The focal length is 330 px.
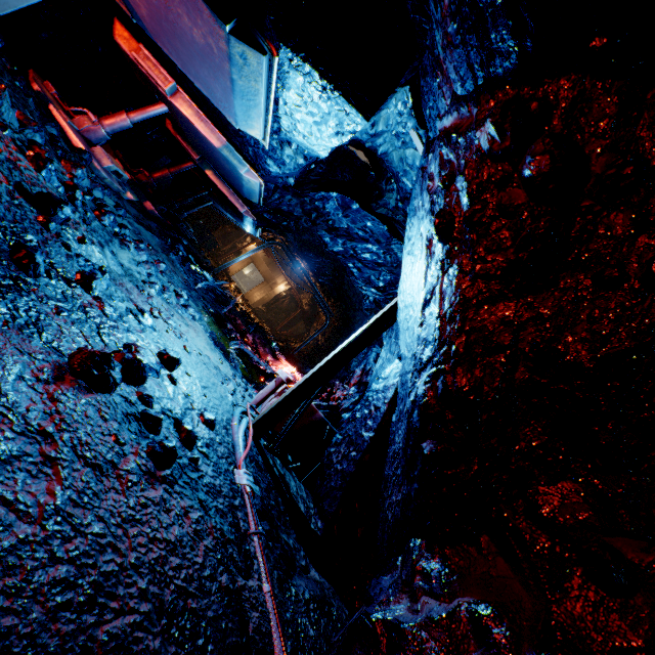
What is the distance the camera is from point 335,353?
399 centimetres

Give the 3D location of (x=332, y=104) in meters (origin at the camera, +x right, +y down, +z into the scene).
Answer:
(0.04, -2.08, 3.07)

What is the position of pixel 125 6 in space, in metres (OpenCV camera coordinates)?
(-2.20, -3.48, 3.56)

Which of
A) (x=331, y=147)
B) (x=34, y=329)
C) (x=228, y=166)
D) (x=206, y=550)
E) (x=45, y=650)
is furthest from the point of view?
(x=228, y=166)

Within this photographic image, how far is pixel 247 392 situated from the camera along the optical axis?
507 cm

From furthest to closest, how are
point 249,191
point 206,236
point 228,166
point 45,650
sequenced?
point 206,236
point 249,191
point 228,166
point 45,650

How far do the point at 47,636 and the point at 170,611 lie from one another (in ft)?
1.74

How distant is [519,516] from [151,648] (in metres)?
1.69

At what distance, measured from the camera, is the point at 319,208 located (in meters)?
7.72

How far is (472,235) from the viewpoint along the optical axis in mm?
2010

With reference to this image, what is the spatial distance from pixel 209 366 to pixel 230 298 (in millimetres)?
10815

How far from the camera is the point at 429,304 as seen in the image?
2.29 metres

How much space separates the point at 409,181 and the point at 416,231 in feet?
8.88

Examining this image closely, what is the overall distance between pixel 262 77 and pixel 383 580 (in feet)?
13.1

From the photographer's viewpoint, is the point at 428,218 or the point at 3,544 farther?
the point at 428,218

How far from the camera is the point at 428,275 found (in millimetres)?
2381

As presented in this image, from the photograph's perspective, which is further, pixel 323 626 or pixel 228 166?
pixel 228 166

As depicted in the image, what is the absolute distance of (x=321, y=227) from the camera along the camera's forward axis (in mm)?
8000

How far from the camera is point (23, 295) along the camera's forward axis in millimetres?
1748

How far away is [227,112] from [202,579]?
438cm

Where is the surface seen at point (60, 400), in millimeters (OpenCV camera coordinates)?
(-1226, 336, 1506)

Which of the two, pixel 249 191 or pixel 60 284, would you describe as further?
pixel 249 191

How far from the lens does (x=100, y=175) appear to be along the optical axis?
5.25 m
